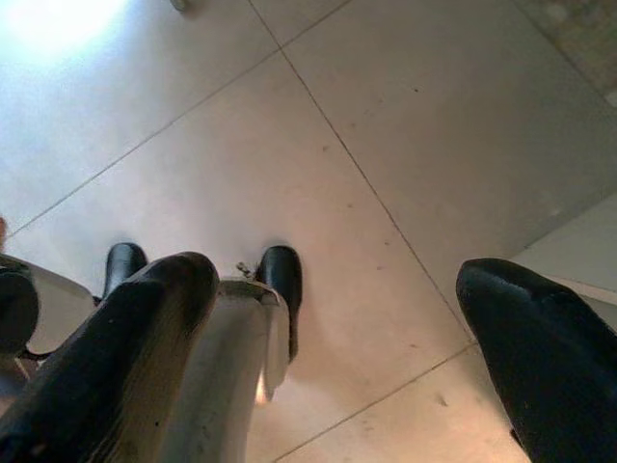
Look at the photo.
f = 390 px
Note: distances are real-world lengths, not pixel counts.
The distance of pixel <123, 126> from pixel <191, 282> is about 661 mm.
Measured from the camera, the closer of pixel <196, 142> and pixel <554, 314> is pixel <554, 314>.
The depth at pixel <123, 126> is 654 mm.
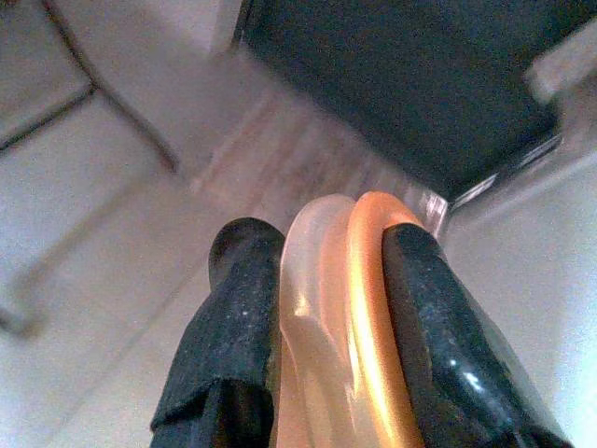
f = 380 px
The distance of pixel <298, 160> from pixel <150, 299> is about 493 mm.
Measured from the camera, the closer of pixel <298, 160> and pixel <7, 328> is pixel <7, 328>.
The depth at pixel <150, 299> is 731 mm.
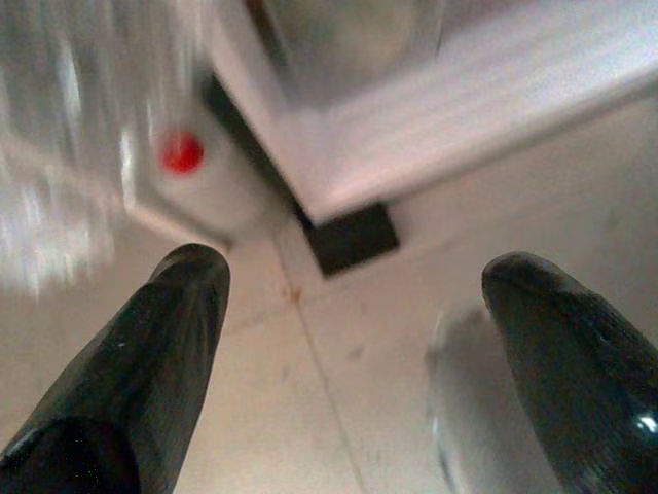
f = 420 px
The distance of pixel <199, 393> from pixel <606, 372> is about 69 mm.
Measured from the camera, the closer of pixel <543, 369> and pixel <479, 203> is pixel <543, 369>.
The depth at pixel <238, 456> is 562 mm.
